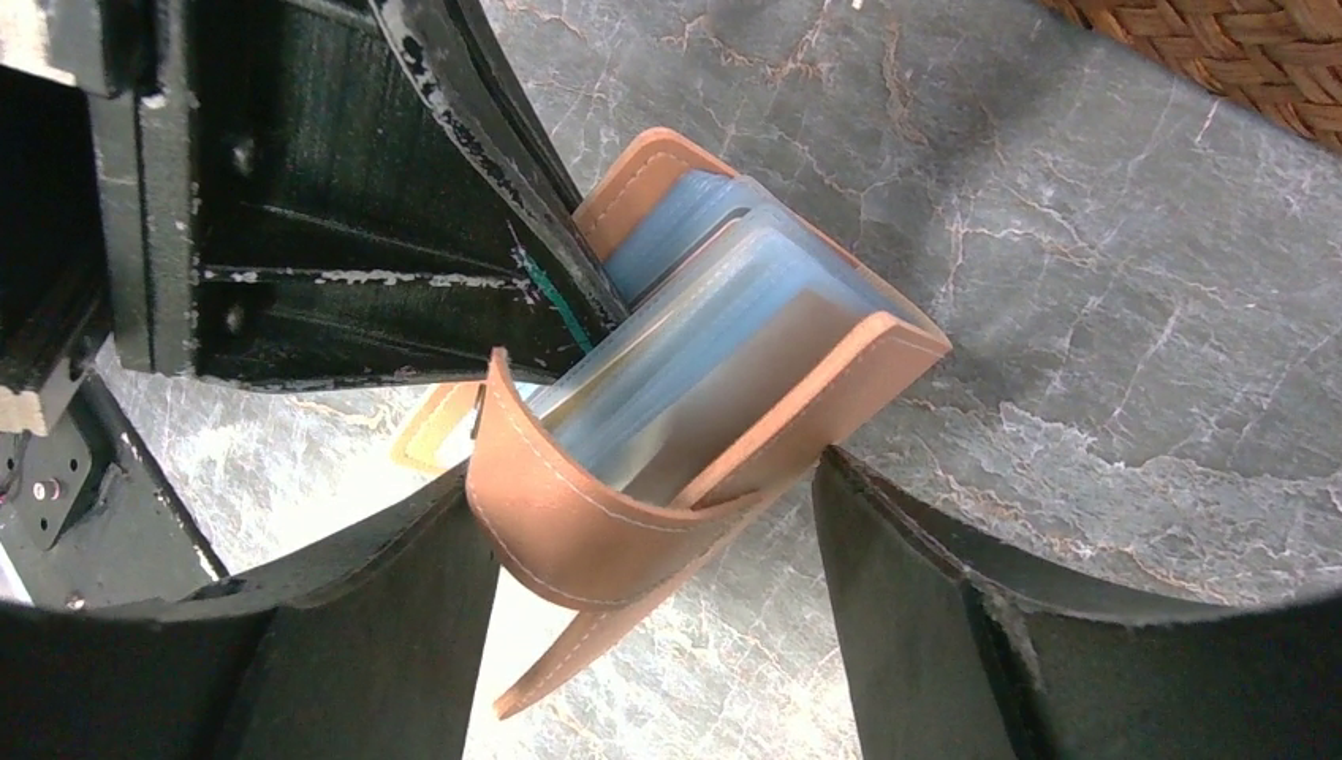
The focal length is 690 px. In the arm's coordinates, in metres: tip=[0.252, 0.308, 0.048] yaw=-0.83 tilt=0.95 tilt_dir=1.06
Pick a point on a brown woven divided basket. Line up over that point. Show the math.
Brown woven divided basket: pixel (1255, 48)
Going straight down, the gripper lands at: (660, 459)
Gap right in the picture ≈ 0.106 m
Gap up in the picture ≈ 0.073 m
Picture right, in the arm's axes = (cos(yaw), sin(yaw)) = (cos(-0.83), sin(-0.83)) = (0.675, -0.738)
Picture up, in the arm's axes = (-sin(yaw), cos(yaw)) = (0.738, 0.675)
Move = gap right · picture right + gap up · picture up = 0.106 · (0.675, -0.738) + 0.073 · (0.738, 0.675) = (0.125, -0.029) m
New position = tip + move = (0.252, 0.308) + (0.125, -0.029) = (0.377, 0.279) m
Length of the move = √(0.125² + (-0.029)²) = 0.128 m
Already lined up (within 0.02 m)? 0.128 ≥ 0.02, so no
